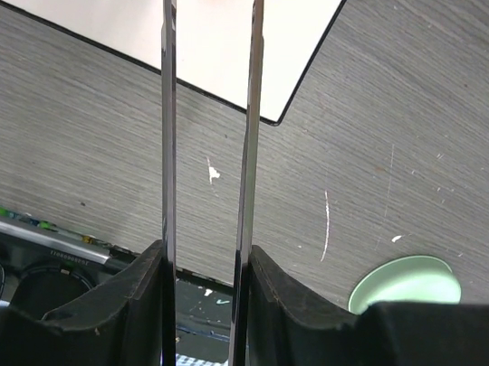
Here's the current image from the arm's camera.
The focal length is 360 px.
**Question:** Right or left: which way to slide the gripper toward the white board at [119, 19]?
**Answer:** left

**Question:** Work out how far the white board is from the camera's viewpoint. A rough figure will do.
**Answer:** 8 in

